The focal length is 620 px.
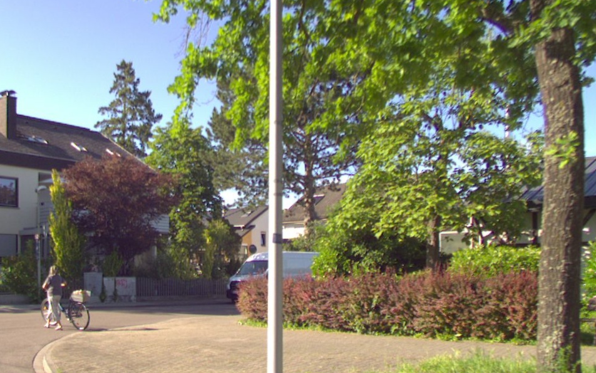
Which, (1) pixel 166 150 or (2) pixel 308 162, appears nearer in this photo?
(2) pixel 308 162

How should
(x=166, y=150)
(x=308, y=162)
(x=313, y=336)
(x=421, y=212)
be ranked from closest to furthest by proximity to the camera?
(x=313, y=336) < (x=421, y=212) < (x=308, y=162) < (x=166, y=150)

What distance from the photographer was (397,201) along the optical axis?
54.9 feet

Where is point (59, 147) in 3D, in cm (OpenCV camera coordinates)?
(-1359, -227, 3432)

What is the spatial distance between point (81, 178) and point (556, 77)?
22.2 m

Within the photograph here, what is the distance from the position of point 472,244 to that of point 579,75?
12161 millimetres

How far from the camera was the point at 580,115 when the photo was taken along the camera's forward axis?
6.49 metres

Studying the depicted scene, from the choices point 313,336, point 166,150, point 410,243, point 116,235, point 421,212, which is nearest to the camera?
point 313,336

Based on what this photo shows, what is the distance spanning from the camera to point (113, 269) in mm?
26685

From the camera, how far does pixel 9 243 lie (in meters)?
28.4

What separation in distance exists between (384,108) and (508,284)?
4988 millimetres

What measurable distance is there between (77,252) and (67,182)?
3500mm

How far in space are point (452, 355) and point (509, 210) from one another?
7944 millimetres

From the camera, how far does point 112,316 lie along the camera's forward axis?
20544mm

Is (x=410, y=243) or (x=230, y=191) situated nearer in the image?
(x=410, y=243)

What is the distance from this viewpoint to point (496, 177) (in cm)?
1678

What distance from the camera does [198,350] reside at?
1087cm

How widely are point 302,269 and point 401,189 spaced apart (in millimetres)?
13197

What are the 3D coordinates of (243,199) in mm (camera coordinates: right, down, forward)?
(-3655, 810, 42179)

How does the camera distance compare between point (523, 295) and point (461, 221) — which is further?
point (461, 221)

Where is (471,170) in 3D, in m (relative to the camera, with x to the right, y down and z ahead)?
(4.22, -0.33, 17.01)

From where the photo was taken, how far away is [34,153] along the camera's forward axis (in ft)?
103

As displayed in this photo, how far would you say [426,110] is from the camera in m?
16.8
